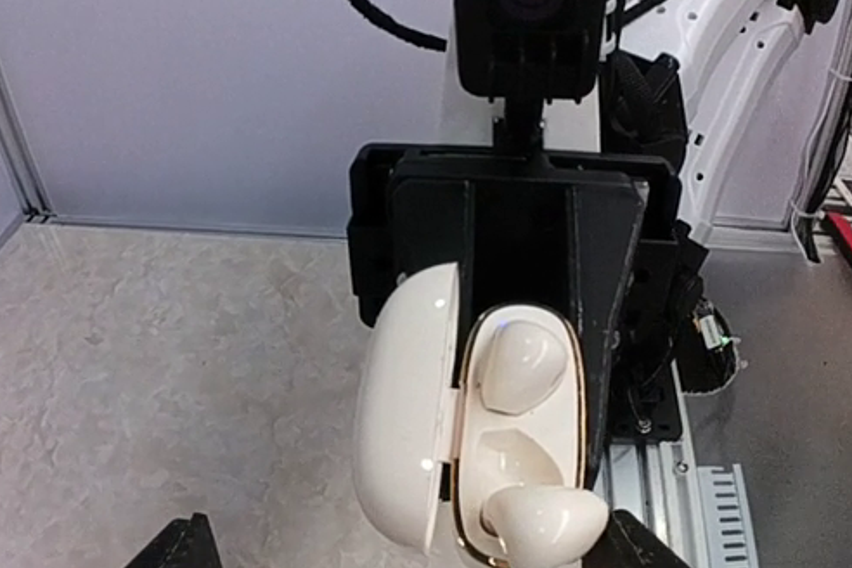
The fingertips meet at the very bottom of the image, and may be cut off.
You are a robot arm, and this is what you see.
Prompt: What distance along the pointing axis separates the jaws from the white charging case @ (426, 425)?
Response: 0.5 inches

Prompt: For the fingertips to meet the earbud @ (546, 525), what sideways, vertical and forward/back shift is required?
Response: 0.9 inches right, 0.5 inches up, 0.2 inches back

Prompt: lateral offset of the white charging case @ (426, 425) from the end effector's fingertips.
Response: 0.2 inches right

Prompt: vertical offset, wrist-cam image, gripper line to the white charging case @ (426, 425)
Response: 0.6 inches up

